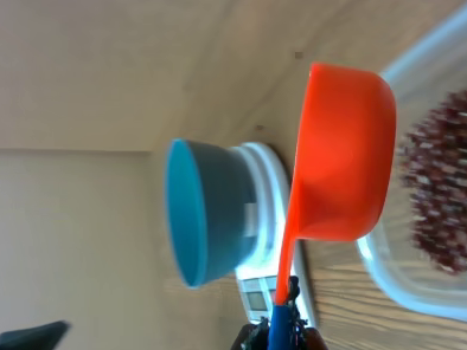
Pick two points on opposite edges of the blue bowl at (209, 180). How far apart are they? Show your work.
Physical size ≈ 13.8 cm
Edge pixels: (209, 145), (212, 279)
Size in pixels = sqrt((212 - 209)^2 + (279 - 145)^2) = 134 px
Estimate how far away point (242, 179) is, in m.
0.39
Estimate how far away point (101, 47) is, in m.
0.59
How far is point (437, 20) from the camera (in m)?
0.24
